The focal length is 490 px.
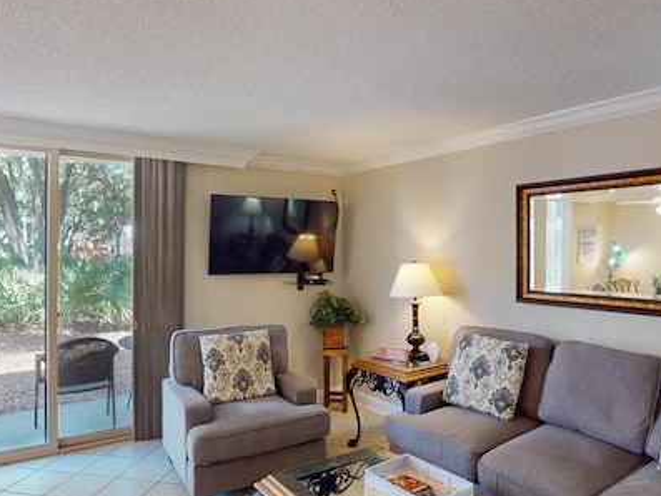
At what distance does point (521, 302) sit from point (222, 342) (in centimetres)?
209

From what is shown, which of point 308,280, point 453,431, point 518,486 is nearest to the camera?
point 518,486

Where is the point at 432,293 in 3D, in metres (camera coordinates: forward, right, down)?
(3.69, 0.77, 0.35)

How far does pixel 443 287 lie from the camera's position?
3892 mm

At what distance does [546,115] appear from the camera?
10.2ft

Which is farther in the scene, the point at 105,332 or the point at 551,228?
the point at 105,332

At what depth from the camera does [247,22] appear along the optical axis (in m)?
1.88

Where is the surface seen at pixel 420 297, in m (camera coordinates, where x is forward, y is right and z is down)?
(3.67, 0.68, 0.37)

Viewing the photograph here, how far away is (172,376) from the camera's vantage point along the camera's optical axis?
3433 mm

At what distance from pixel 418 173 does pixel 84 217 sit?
2681mm

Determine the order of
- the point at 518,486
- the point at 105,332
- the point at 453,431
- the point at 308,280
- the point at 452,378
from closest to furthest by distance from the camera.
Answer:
1. the point at 518,486
2. the point at 453,431
3. the point at 452,378
4. the point at 105,332
5. the point at 308,280

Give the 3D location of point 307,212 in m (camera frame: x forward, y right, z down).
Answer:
(4.56, -0.21, -0.33)

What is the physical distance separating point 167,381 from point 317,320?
1535mm

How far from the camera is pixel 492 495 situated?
2.43 metres

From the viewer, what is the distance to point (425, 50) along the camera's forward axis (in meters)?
2.15

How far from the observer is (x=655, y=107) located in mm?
2685

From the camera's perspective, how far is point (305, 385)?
3386 millimetres

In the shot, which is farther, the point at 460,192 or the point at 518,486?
the point at 460,192

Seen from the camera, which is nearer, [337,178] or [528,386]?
[528,386]

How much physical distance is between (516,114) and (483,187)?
65 centimetres

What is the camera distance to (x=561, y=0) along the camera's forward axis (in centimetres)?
172

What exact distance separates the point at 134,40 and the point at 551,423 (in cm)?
292

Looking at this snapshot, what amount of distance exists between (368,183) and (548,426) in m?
2.67
